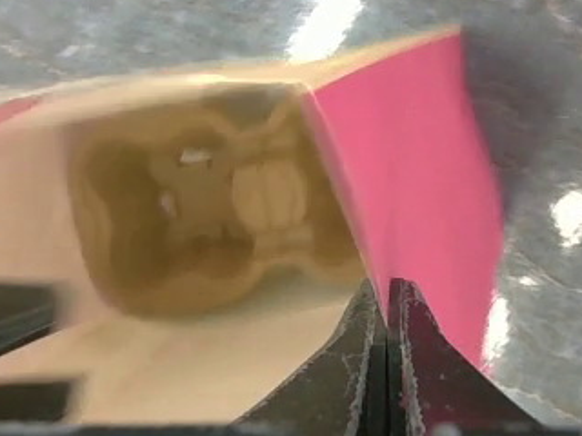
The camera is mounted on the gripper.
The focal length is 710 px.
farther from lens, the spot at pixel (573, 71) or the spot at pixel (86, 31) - The spot at pixel (86, 31)
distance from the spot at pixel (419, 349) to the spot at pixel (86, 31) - 0.380 metres
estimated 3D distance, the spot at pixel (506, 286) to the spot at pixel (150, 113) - 0.205 metres
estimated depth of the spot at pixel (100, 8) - 0.426 metres
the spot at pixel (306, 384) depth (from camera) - 0.091 metres
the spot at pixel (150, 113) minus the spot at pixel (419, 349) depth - 0.260 metres
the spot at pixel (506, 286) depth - 0.374 metres
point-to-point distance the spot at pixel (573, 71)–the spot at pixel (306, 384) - 0.306 metres
